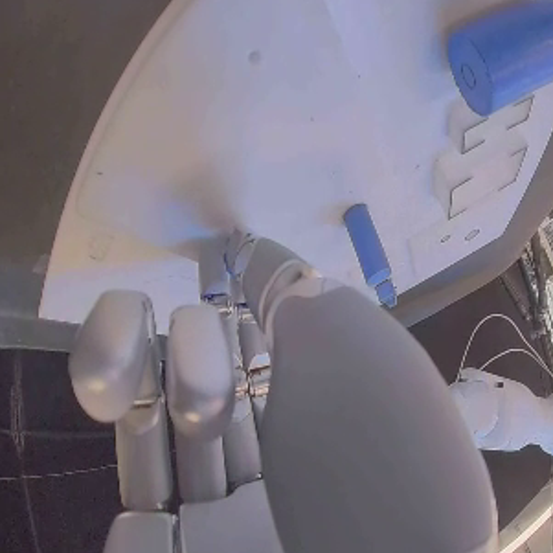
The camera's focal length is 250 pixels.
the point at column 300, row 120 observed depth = 10.3 centimeters
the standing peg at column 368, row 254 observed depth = 13.5 centimeters
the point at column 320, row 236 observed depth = 17.9 centimeters
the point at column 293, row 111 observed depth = 9.9 centimeters
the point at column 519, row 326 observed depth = 53.7 centimeters
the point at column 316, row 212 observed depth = 15.7 centimeters
